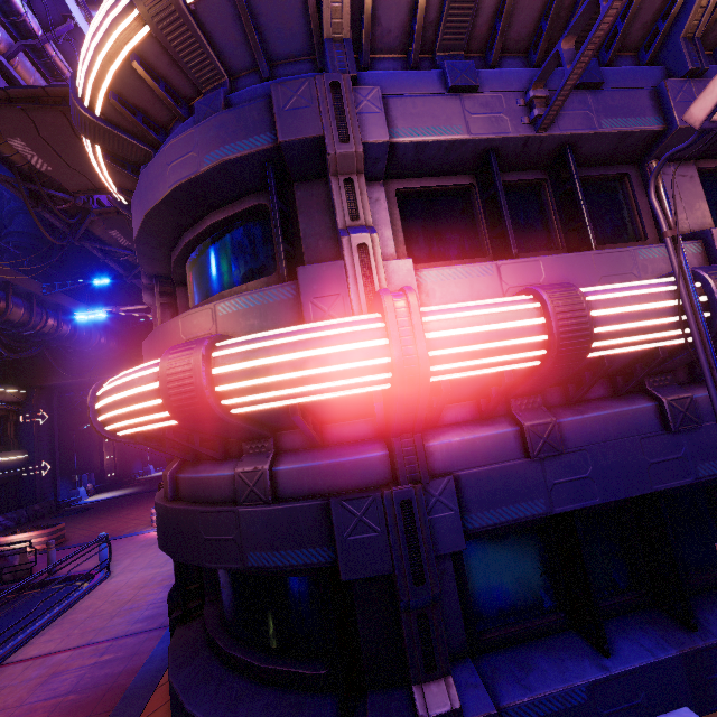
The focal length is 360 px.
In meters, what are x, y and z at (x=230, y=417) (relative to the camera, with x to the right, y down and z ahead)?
(-1.24, 0.57, 3.46)

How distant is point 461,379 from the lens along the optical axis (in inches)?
141

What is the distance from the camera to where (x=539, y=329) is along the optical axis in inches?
134

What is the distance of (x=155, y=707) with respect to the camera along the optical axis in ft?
17.4

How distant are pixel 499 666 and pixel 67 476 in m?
37.1

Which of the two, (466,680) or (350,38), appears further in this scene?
(350,38)

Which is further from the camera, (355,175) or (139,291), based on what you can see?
(139,291)

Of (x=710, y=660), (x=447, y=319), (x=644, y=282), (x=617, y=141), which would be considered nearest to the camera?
(x=447, y=319)

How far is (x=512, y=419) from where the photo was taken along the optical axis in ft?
13.8

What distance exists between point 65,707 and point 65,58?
64.8 ft

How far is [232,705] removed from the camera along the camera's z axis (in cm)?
414

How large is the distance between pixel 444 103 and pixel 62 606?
13993mm

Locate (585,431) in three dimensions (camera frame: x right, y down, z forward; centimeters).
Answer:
(266, 86, 420)

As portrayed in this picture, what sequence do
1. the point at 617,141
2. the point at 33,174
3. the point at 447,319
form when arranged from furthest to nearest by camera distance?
1. the point at 33,174
2. the point at 617,141
3. the point at 447,319

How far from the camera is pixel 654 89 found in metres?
5.17

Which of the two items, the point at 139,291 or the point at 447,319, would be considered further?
the point at 139,291

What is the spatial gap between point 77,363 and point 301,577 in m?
30.9

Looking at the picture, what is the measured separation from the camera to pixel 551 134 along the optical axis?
15.8 ft

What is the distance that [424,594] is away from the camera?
3414mm

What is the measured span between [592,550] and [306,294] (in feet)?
16.2

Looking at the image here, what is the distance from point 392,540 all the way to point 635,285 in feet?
11.8

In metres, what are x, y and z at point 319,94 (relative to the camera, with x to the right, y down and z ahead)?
(-0.44, -3.03, 4.12)

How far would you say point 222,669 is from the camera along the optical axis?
469 centimetres
